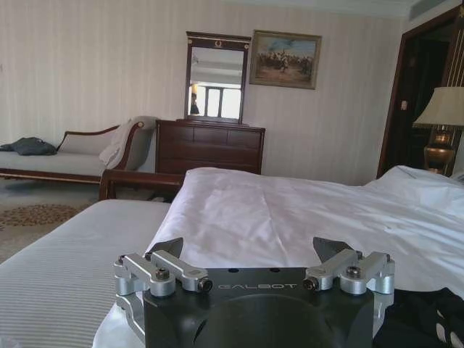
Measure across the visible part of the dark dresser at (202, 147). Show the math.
Physical size ≈ 112.0 cm
Opposite edges: (156, 146), (262, 150)
Apparent size = √((262 - 156)² + (150 - 146)²) = 106 px
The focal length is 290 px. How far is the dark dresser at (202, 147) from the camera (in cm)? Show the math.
Depth = focal length · physical size / apparent size = 290 · 112.0 / 106 = 306.4 cm
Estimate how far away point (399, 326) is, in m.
0.431
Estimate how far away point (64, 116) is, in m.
3.362
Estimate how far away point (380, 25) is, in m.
3.294
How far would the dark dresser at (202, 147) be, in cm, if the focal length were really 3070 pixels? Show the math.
Depth = focal length · physical size / apparent size = 3070 · 112.0 / 106 = 3243.8 cm
